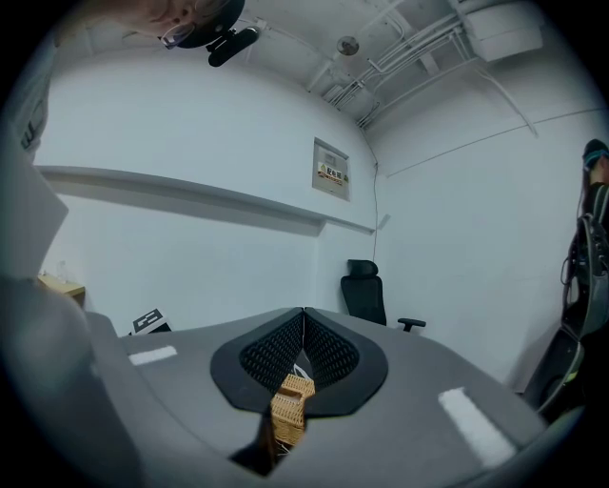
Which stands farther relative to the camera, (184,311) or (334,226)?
(334,226)

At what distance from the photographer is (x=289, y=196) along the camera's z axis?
94.1 cm

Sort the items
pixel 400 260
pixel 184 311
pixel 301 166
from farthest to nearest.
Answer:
pixel 400 260 → pixel 301 166 → pixel 184 311

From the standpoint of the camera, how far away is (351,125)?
4.972 ft

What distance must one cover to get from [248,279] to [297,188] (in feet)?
2.33

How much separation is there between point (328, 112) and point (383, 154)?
81.7cm

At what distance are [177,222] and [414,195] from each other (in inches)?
76.15

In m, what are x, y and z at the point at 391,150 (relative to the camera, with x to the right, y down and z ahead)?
(1.031, -1.038, 1.386)

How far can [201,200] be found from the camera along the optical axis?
2.553ft

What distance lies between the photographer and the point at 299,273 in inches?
42.92

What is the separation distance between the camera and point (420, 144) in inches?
42.78

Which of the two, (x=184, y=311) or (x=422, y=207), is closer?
(x=184, y=311)

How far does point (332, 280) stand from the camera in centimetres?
112.0

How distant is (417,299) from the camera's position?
1039 millimetres

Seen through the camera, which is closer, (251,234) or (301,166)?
(251,234)

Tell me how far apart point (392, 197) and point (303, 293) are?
1.33m

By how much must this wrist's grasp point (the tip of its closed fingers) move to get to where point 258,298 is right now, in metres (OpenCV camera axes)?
(-0.308, 0.362, 0.798)

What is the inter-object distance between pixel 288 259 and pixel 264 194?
49.5 cm

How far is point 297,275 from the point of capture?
107.7 cm

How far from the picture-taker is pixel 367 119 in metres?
1.51

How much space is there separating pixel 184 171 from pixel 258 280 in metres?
0.81

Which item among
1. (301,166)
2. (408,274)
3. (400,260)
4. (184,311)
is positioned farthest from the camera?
(400,260)

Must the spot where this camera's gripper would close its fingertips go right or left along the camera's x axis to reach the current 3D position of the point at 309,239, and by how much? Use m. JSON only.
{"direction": "right", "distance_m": 0.049}

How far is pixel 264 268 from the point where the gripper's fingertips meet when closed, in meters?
0.90

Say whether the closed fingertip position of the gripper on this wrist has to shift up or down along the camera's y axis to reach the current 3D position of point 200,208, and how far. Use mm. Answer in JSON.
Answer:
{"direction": "up", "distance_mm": 238}

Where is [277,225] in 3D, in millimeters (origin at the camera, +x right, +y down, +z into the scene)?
(-200, -91, 1038)

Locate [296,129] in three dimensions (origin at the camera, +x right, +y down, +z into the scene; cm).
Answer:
(-6.9, -92.2, 104.4)
